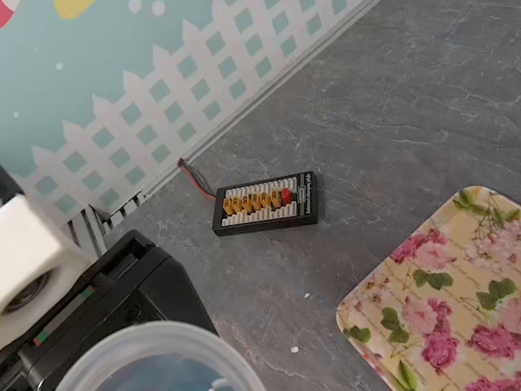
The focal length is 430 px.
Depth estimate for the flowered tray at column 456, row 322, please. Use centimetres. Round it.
42 centimetres
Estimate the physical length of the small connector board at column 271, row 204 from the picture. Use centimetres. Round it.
15 centimetres
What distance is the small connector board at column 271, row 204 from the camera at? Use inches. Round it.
24 inches
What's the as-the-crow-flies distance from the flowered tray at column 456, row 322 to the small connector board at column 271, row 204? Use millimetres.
263 millimetres
